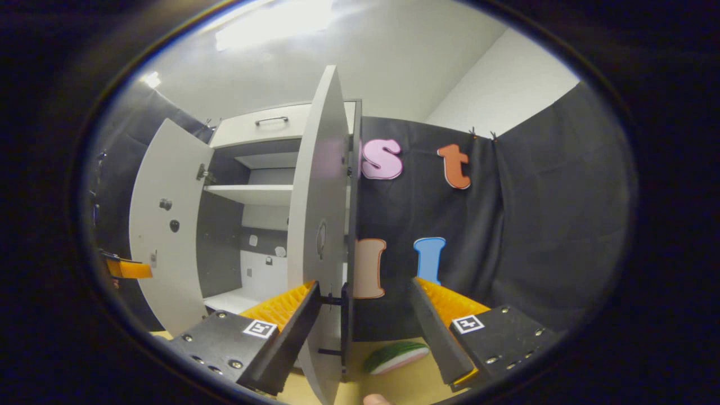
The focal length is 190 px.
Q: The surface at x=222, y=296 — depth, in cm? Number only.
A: 42.9
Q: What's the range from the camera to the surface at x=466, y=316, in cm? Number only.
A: 7.4
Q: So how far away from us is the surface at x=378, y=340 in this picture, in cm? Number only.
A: 64.8
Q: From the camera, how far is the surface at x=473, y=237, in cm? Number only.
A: 68.3
